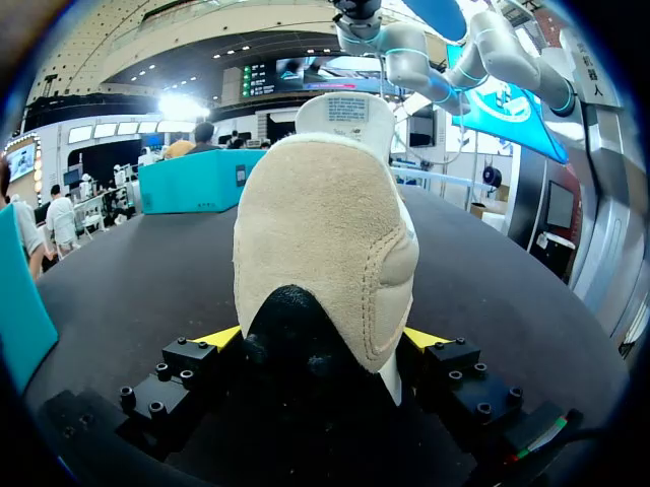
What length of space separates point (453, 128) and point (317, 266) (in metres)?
5.174

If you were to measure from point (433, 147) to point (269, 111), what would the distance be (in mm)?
4838

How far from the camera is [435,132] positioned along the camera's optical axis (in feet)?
14.291

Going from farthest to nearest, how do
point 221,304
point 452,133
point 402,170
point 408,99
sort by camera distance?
1. point 408,99
2. point 452,133
3. point 402,170
4. point 221,304

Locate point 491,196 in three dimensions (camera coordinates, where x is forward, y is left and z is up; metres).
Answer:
(2.018, -2.101, 0.656)

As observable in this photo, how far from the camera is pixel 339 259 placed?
0.169 feet

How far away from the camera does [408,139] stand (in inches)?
184.95

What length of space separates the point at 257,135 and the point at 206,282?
6858 millimetres

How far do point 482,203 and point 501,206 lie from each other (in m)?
0.208

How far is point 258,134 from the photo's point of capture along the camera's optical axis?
18.857 ft

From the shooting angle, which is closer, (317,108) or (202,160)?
(317,108)

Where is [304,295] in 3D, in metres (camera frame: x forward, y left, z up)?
(0.052, 0.005, -0.012)

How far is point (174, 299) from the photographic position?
0.163 metres

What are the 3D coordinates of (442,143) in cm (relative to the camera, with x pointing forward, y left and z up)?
(409.9, -284.8, 251.0)

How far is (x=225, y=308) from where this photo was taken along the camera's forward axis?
0.162m

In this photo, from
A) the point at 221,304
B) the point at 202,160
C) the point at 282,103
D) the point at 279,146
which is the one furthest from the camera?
the point at 282,103

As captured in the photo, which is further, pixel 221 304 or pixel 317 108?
pixel 221 304

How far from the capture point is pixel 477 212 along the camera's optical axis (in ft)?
5.349

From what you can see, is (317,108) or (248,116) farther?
(248,116)

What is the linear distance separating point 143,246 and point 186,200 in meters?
0.196

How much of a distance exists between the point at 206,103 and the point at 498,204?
7.609 metres

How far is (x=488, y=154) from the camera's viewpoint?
255.2 cm

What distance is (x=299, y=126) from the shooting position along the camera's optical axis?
14.7cm
